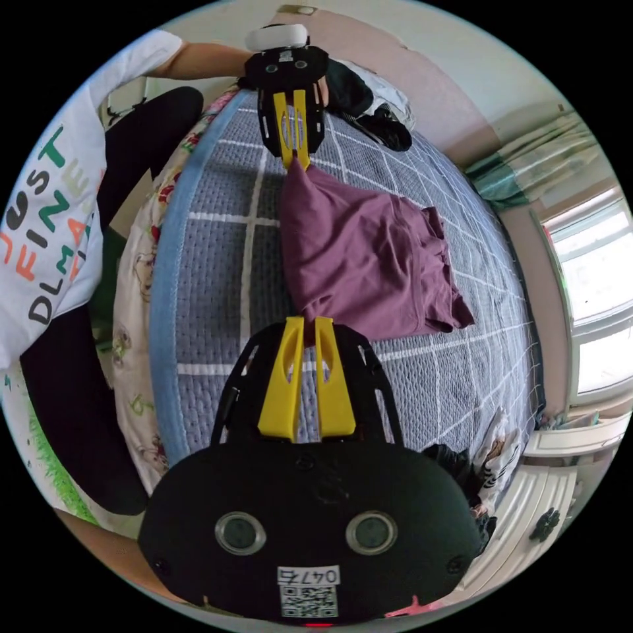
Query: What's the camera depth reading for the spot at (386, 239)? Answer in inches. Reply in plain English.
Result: The spot at (386, 239) sits 10.8 in from the camera.
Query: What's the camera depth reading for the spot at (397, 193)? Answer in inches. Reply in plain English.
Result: The spot at (397, 193) sits 15.6 in from the camera.
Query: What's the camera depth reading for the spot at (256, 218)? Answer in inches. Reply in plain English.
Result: The spot at (256, 218) sits 9.1 in from the camera.
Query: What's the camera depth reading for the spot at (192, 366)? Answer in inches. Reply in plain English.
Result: The spot at (192, 366) sits 6.9 in from the camera.
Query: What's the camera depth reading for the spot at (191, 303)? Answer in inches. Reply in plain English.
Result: The spot at (191, 303) sits 7.3 in from the camera.
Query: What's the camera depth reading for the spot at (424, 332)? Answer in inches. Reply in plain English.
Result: The spot at (424, 332) sits 12.6 in from the camera.
